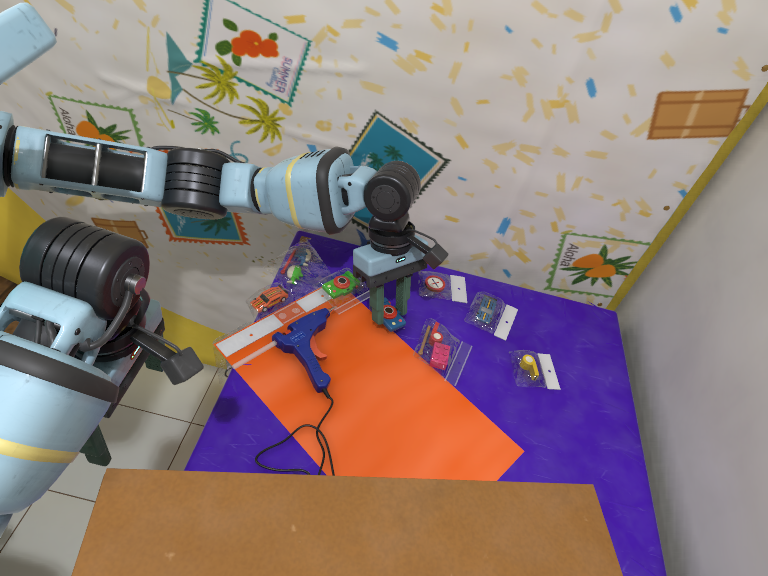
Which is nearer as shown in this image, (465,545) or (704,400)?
(465,545)

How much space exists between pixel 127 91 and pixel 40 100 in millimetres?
213

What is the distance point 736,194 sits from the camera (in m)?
0.79

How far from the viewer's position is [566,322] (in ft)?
3.20

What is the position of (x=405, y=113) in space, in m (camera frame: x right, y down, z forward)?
(0.035, -0.283, 0.870)

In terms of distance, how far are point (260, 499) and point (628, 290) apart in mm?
885

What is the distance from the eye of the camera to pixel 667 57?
0.74 metres

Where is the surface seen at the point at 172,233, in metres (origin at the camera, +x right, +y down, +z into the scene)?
(-0.455, -0.117, 1.154)

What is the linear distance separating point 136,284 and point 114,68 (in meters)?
0.66

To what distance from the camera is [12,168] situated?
28.16 inches

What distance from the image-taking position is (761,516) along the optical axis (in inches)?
23.57

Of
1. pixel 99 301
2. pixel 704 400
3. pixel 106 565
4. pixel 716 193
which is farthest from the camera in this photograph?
pixel 716 193

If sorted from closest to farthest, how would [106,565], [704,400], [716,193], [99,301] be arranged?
[106,565], [99,301], [704,400], [716,193]

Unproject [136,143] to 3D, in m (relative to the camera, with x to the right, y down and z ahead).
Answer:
(-0.464, -0.271, 1.005)

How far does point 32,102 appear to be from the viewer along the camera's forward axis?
1.01 metres

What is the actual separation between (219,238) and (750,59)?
963 millimetres

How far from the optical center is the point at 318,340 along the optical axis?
0.84 meters

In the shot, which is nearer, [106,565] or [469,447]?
[106,565]

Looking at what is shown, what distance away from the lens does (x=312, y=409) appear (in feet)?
2.49

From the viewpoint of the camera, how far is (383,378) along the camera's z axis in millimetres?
817

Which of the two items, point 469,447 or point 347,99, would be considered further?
point 347,99

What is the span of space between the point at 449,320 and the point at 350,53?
0.46 m

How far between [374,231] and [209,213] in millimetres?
253
